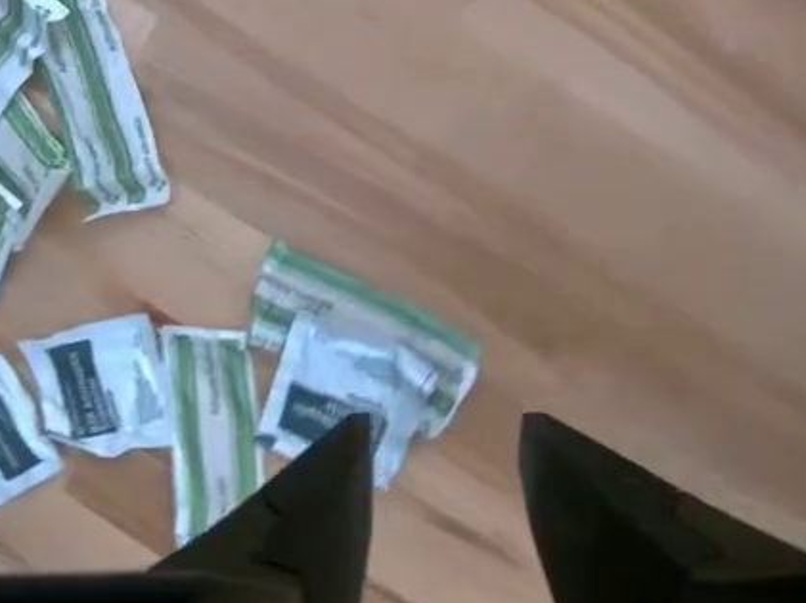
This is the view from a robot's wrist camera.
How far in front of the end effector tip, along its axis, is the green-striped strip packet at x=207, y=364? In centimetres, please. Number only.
10.9

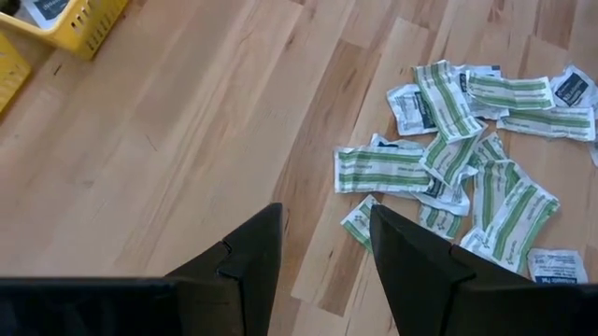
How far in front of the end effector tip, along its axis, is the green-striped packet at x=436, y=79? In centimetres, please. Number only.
19.9

